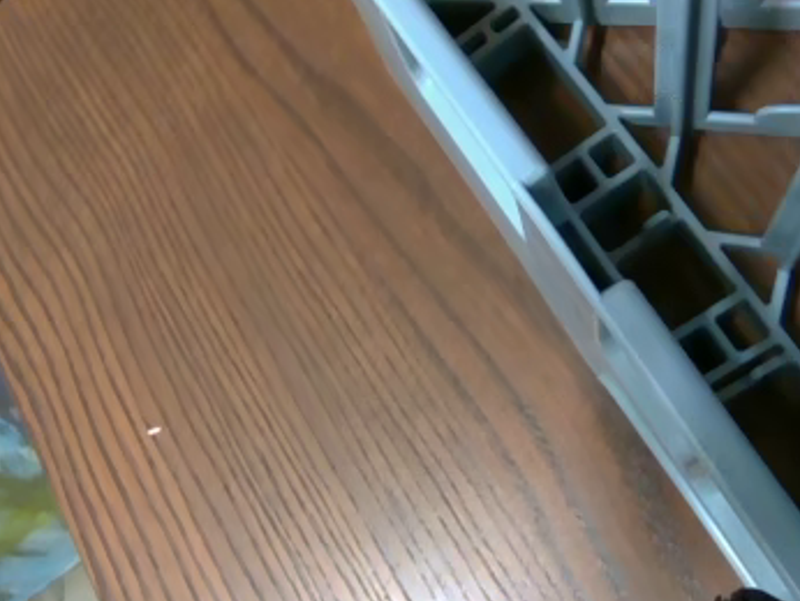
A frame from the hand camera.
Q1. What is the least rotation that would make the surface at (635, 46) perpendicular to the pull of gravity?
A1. 3°

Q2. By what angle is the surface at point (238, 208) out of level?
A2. 0°

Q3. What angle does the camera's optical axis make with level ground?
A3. 67°

